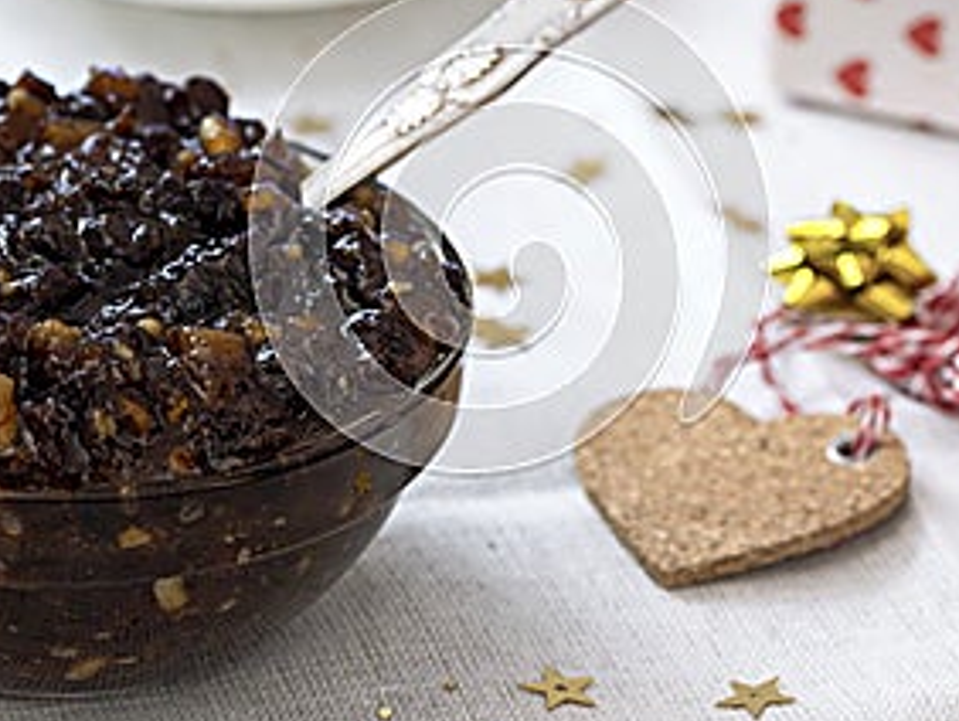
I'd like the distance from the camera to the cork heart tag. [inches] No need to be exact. 30 inches
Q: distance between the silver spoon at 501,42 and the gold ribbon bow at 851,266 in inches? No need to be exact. 5 inches
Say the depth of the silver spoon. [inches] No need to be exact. 28 inches
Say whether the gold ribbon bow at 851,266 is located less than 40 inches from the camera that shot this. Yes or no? yes
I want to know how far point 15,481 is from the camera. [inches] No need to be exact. 26 inches
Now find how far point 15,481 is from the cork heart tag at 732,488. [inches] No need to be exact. 6 inches
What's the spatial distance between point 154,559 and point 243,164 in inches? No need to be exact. 3 inches
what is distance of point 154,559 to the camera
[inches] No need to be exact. 26 inches
